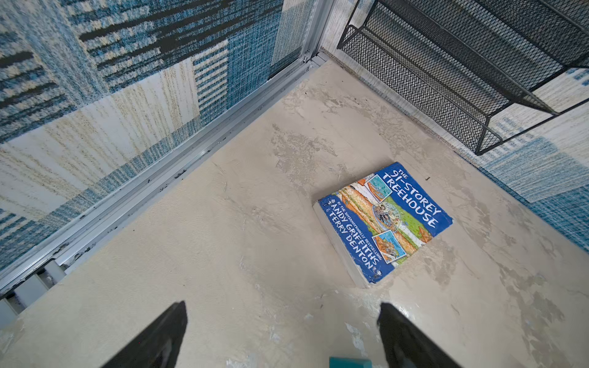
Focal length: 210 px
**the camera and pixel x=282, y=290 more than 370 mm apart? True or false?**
False

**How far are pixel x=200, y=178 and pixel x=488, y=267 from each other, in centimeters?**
52.0

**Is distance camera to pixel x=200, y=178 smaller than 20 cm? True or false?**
False

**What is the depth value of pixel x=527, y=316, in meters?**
0.345

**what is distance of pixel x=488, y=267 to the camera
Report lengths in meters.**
0.369

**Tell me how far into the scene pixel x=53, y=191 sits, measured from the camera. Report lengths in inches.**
9.8

